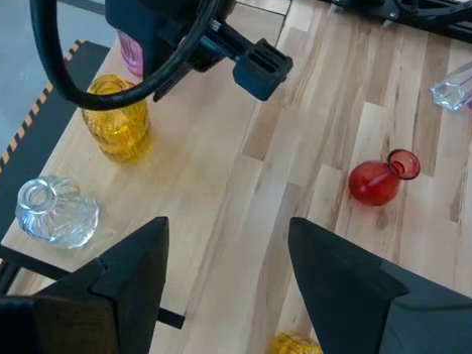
Which direction, left or right in the image, do you nudge the round red vase seen at (375, 179) to move it nearer the yellow vase seen at (119, 126)?
A: left
B: right
A

Comparing closeness to the camera, which of these claims is a mistake: the yellow vase seen at (119, 126) is nearer or the round red vase seen at (375, 179) is nearer?
A: the round red vase is nearer
B: the yellow vase is nearer
A

Suppose the camera faces due south. Is the round red vase seen at (375, 179) on the east or west side of the yellow vase seen at (119, 126)?
A: west
B: east
A

